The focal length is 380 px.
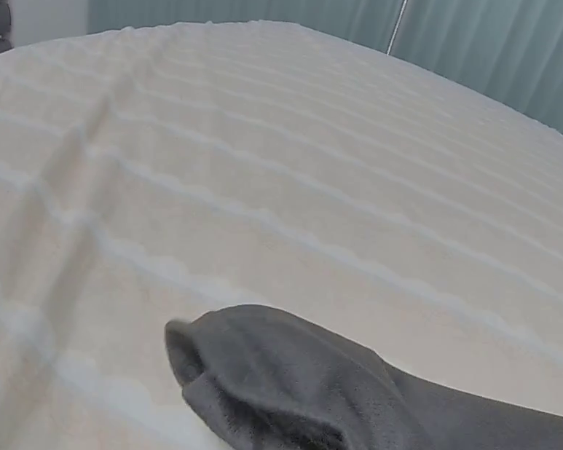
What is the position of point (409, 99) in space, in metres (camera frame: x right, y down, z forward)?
(0.235, -0.246, 0.692)

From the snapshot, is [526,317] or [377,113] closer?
[526,317]

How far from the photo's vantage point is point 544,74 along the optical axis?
4.037ft

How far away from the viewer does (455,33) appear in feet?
4.33

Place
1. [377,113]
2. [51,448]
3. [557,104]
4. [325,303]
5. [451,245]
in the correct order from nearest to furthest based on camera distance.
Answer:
[51,448]
[325,303]
[451,245]
[377,113]
[557,104]

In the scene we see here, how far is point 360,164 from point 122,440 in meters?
0.32

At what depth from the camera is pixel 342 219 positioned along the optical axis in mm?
288

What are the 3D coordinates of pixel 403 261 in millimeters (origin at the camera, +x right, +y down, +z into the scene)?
(87, 25, 261)

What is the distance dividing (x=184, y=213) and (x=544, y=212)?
1.367 ft

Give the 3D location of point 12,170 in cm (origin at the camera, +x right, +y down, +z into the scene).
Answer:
(-20.3, -4.7, 26.3)

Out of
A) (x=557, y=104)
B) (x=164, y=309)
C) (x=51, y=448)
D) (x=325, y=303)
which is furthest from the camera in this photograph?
(x=557, y=104)

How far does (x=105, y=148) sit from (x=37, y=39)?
2.02 meters

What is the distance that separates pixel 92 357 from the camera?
0.523 ft

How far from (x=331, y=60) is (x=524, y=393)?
0.80 metres

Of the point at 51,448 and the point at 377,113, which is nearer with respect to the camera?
the point at 51,448

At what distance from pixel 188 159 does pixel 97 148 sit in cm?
7.6

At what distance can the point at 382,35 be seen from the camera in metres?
1.44

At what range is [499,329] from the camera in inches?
8.66

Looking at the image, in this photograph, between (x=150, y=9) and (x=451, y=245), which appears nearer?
(x=451, y=245)

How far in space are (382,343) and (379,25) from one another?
5.073 ft

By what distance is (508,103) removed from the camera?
133.8 cm

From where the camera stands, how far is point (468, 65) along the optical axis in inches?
53.22

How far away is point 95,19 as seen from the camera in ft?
6.41
